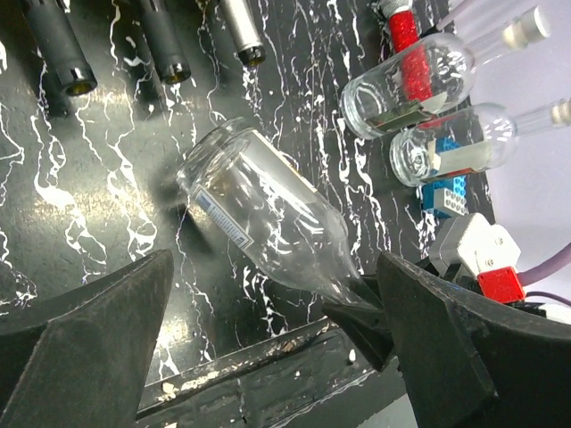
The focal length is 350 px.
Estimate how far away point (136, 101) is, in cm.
33.8
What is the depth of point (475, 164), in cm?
47.1
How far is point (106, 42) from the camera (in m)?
0.328
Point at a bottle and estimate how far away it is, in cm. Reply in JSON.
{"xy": [389, 98], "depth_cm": 44.8}
